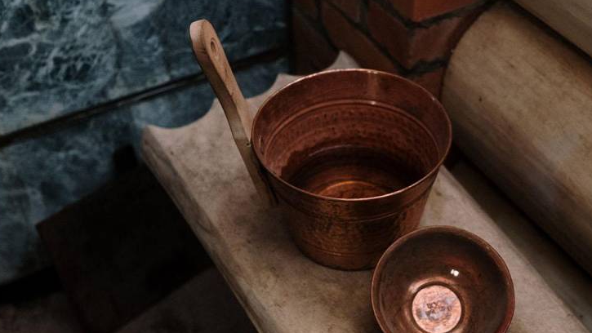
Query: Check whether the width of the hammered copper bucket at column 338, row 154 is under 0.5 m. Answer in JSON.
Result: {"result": true}
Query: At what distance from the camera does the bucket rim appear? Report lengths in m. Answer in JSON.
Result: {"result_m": 1.45}
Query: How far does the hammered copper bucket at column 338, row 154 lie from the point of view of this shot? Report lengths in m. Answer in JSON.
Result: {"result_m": 1.50}
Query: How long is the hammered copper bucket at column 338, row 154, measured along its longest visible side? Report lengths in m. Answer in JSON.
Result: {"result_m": 0.34}
